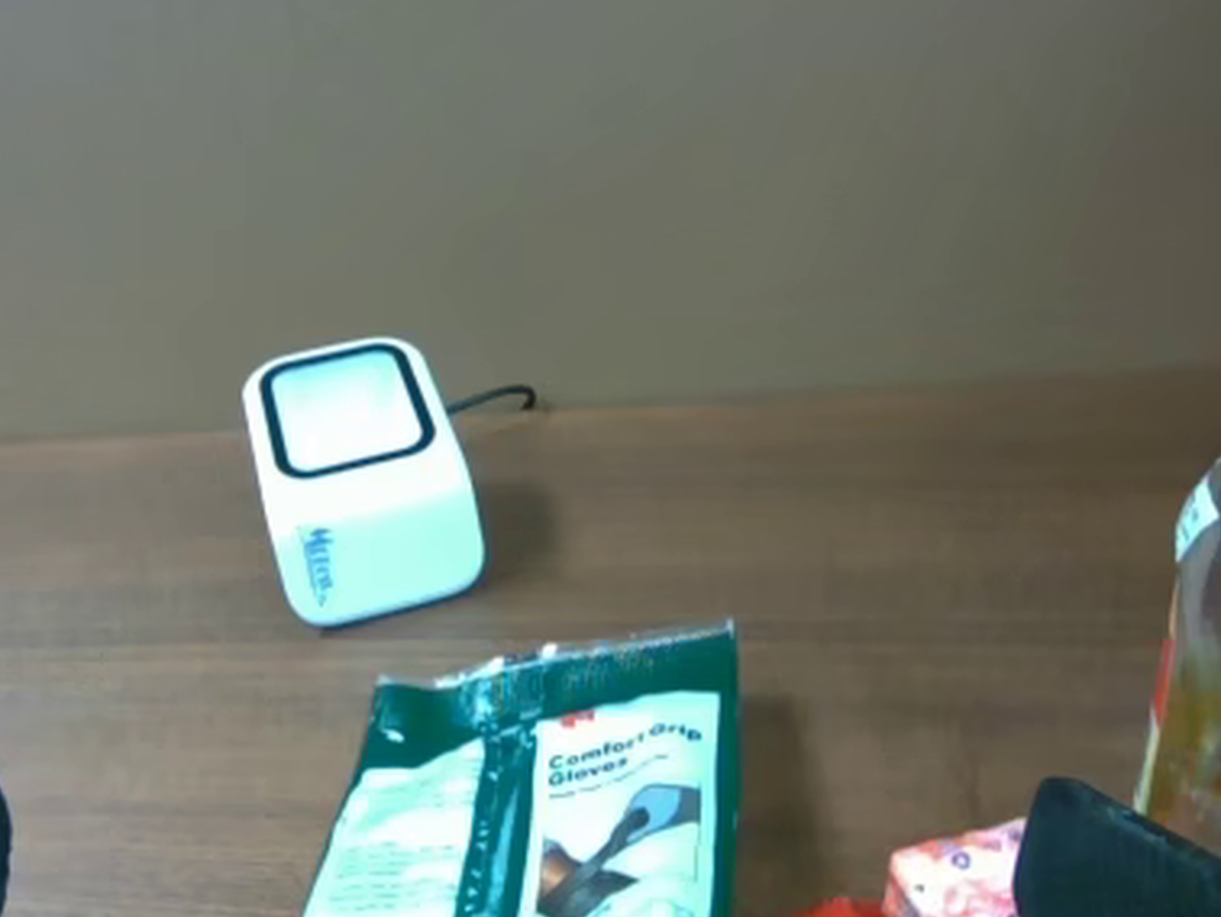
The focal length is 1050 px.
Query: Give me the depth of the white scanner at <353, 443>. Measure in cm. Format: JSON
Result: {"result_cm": 46.9}
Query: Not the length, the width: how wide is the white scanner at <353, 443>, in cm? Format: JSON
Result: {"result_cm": 8.8}
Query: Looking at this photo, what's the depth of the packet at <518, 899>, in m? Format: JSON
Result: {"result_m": 0.287}
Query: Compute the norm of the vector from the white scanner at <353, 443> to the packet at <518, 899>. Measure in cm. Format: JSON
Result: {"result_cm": 23.2}
